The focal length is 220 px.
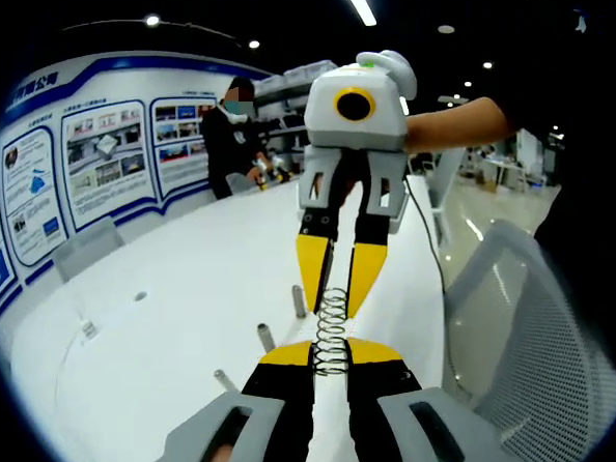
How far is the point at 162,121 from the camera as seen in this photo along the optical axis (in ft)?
5.635

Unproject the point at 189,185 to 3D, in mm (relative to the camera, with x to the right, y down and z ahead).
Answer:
(-1344, -513, 2192)

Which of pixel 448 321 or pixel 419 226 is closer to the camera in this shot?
pixel 448 321

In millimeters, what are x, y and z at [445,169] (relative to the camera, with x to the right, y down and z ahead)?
(806, -376, 1085)

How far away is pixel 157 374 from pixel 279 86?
2764 mm

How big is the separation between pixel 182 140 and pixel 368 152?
251.7cm

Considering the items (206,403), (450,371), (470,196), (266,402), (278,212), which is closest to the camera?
(266,402)

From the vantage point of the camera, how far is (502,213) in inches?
93.70

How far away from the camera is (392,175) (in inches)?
5.89

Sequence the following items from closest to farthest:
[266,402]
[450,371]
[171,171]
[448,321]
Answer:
[266,402] → [450,371] → [448,321] → [171,171]

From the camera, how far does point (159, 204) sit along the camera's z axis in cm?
188.3

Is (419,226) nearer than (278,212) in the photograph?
Yes

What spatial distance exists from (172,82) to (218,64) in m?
0.781

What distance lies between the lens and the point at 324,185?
156mm

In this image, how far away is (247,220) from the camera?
2.738 feet

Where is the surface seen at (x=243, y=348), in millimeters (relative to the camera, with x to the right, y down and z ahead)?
(-95, 166, 272)

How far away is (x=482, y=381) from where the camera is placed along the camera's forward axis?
157mm

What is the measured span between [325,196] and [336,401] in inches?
8.46

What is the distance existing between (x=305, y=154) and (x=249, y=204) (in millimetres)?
964

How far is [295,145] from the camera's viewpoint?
3.319 m

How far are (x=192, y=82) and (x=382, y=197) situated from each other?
2.843 meters

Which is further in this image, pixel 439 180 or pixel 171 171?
pixel 171 171

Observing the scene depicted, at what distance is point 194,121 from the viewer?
2.078 m
